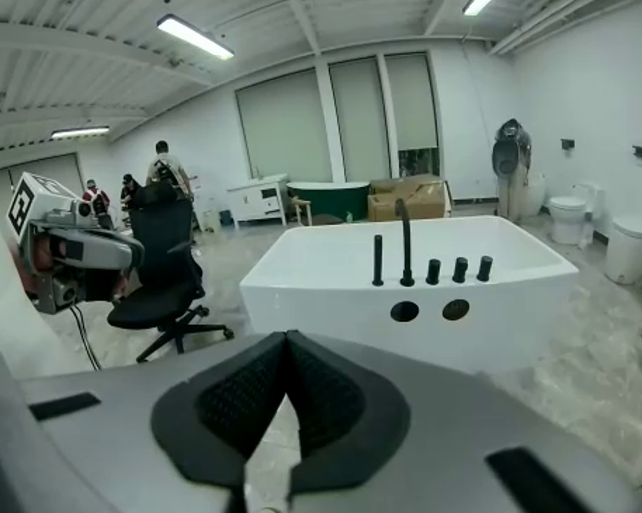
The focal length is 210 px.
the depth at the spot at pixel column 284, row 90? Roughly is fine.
The z-distance from the camera to the spot at pixel column 284, row 90 is 2.9 metres.
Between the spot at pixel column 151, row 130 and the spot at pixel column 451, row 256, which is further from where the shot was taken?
Of the spot at pixel column 451, row 256 and the spot at pixel column 151, row 130, the one with the larger depth is the spot at pixel column 151, row 130.
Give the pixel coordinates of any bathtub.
column 422, row 295
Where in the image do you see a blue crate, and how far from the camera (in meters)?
I don't see the blue crate anywhere in the frame.
